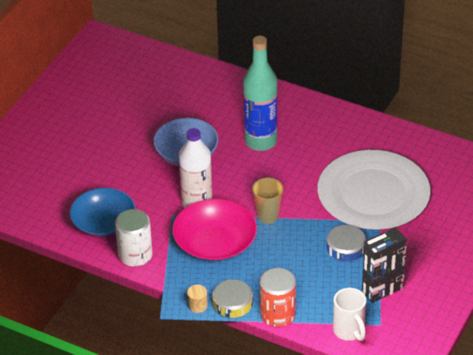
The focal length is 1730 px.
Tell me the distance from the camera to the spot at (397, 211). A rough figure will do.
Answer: around 3.9 m
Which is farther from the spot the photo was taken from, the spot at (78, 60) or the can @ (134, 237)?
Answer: the spot at (78, 60)
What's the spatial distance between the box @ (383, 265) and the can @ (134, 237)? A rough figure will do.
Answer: around 0.5 m
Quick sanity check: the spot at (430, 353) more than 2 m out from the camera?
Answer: yep
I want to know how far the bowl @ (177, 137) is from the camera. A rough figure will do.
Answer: around 4.0 m
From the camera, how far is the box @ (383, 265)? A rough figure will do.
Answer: around 3.6 m
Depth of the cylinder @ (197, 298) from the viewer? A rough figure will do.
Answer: around 3.6 m
